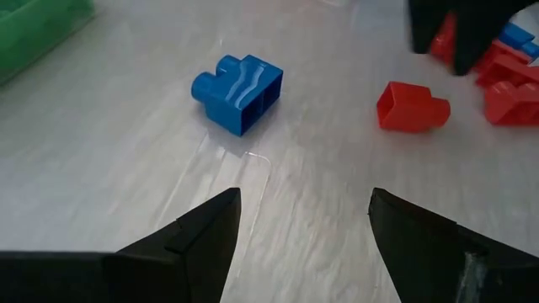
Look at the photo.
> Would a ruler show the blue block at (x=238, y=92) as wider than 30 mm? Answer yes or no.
yes
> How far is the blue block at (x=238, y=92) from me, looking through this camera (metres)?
Maybe 0.212 m.
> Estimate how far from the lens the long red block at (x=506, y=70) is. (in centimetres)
Around 28.3 cm.
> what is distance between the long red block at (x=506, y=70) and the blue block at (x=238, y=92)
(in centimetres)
It comes to 28.4 cm.
